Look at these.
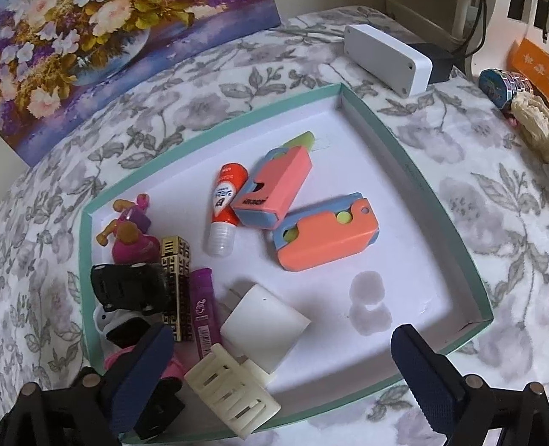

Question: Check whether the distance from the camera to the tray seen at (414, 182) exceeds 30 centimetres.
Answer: Nope

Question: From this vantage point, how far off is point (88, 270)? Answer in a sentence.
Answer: From the look of it, point (88, 270) is 21 centimetres from the camera.

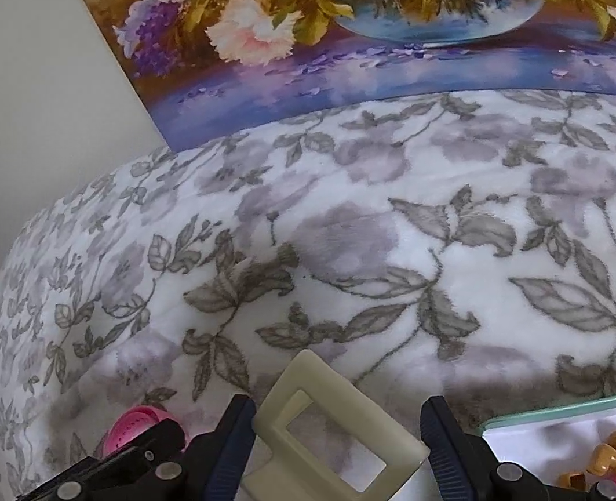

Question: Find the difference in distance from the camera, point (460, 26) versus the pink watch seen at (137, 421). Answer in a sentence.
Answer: In this image, point (460, 26) is behind the pink watch seen at (137, 421) by roughly 4 centimetres.

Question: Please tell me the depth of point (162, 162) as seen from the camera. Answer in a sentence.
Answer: Point (162, 162) lies at roughly 39 centimetres from the camera.

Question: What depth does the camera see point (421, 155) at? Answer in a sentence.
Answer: Point (421, 155) sits 23 centimetres from the camera.

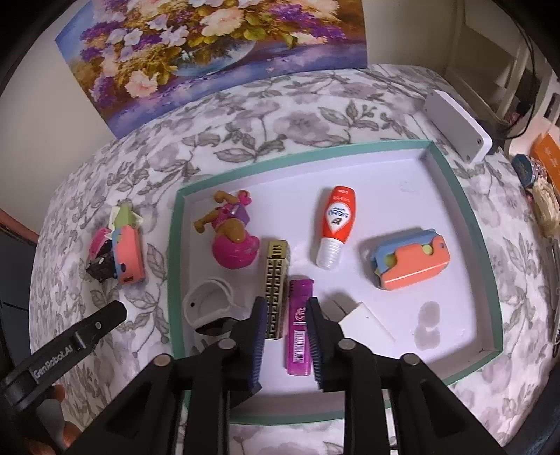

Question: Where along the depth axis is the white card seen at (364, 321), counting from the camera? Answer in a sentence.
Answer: The white card seen at (364, 321) has a depth from the camera of 14 centimetres.

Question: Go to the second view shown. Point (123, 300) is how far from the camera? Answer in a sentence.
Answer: Along the camera's viewing axis, point (123, 300) is 27 centimetres out.

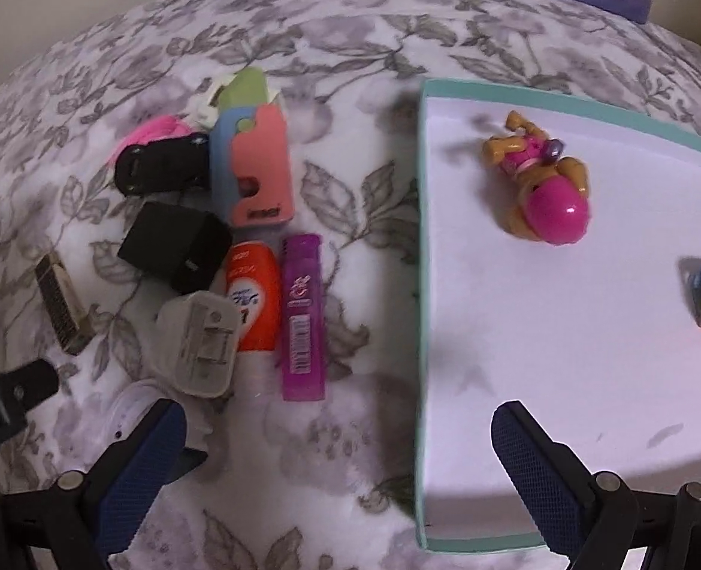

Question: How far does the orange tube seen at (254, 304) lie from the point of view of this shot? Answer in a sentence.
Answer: The range from the camera to the orange tube seen at (254, 304) is 16 centimetres.

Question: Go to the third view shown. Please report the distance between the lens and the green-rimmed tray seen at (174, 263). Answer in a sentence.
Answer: In camera coordinates, the green-rimmed tray seen at (174, 263) has a depth of 19 centimetres.

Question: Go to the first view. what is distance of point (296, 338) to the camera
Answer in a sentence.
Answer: The depth of point (296, 338) is 14 centimetres.

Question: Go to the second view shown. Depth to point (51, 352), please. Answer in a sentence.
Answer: The estimated depth of point (51, 352) from the camera is 28 centimetres.

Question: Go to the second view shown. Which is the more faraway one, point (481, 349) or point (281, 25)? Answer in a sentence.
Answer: Between point (481, 349) and point (281, 25), the more distant from the lens is point (281, 25).

